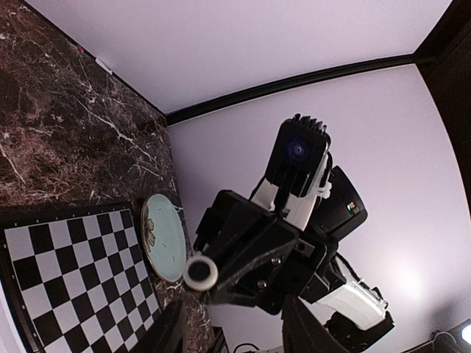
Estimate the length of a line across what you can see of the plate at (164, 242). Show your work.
Actual size ~ 19.2 cm
Edge pixels: (152, 195), (174, 281)
Size in the image = sqrt((174 - 152)**2 + (281 - 195)**2) = 89 px
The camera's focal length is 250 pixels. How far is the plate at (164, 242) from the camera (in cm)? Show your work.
Distance from the camera = focal length * actual size / size in the image = 250 * 19.2 / 89 = 53.9 cm
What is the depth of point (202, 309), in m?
0.64
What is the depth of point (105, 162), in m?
0.42
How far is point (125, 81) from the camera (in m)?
0.59
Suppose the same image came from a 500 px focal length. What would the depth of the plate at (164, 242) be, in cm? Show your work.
Distance from the camera = focal length * actual size / size in the image = 500 * 19.2 / 89 = 107.9 cm
